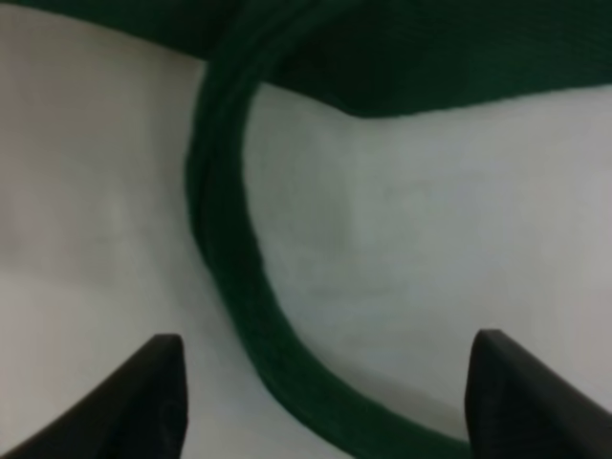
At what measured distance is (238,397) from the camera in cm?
18.7

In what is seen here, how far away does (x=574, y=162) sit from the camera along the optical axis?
16.7 centimetres

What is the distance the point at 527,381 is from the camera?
11.0 cm

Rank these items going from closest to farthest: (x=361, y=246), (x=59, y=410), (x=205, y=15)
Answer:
1. (x=59, y=410)
2. (x=205, y=15)
3. (x=361, y=246)

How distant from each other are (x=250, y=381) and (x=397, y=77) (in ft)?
0.338

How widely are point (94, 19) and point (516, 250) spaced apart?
0.440 feet

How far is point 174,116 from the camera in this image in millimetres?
162

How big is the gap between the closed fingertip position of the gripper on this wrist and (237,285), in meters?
0.059

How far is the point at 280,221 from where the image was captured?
0.170m

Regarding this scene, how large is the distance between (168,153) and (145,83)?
0.065 feet

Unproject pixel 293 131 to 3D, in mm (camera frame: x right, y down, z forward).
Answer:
(-5, -28, 162)

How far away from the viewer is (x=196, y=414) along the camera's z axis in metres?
0.188

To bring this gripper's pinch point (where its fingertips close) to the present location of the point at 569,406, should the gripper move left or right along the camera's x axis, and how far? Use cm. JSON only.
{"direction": "right", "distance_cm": 3.9}

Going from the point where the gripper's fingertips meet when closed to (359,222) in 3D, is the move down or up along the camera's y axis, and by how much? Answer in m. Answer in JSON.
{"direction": "up", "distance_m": 0.033}

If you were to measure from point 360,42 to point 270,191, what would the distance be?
1.87 inches

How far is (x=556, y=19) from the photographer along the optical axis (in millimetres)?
147

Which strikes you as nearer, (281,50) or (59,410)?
(59,410)

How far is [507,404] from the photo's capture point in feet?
0.387

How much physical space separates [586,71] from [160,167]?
12.0 cm

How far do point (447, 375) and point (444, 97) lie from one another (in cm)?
8.8

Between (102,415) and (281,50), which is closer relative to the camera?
(102,415)

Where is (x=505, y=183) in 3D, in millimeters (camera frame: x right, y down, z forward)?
(56, -15, 169)

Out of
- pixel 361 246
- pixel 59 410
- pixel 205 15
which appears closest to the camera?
pixel 59 410

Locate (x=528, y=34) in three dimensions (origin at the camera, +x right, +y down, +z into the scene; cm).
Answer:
(5.6, -5.1, 15.0)

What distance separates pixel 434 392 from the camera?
18.9 cm

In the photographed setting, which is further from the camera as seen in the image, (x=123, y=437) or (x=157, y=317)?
(x=157, y=317)

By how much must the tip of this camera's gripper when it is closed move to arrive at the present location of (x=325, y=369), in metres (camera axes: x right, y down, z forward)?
(0.001, 0.013, 0.060)
